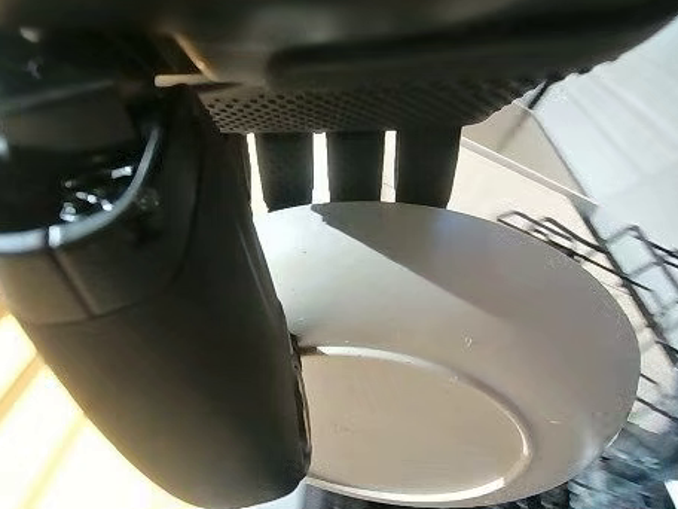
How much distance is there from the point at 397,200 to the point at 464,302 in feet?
0.120

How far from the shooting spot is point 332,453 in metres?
0.171

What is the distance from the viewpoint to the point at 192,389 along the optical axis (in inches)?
2.46

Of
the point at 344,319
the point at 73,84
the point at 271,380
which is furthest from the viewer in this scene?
the point at 344,319

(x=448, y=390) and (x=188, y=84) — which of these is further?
(x=448, y=390)

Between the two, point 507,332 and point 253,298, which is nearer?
point 253,298

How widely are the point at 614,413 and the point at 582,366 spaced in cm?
2.3

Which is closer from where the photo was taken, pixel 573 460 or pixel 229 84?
pixel 229 84

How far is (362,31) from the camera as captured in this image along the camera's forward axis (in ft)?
0.162

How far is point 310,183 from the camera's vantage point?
5.40 inches

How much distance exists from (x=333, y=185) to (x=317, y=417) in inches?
3.12

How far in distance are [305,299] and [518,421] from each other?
0.072 meters

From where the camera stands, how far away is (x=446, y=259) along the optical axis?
0.118m

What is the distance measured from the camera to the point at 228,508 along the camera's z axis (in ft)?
0.285

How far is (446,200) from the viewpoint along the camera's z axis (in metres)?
0.134

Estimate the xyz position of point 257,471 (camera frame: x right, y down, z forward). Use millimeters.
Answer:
(-15, 41, 81)

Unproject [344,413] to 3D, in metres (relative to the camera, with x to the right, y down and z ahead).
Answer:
(0.002, 0.054, 0.148)

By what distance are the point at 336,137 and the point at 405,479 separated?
5.37 inches

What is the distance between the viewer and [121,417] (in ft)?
0.208

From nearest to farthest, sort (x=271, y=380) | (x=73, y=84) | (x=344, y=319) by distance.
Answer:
(x=73, y=84), (x=271, y=380), (x=344, y=319)

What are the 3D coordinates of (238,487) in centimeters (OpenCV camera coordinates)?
(-1.9, 4.5, 8.2)

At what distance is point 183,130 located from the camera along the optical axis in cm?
5.3
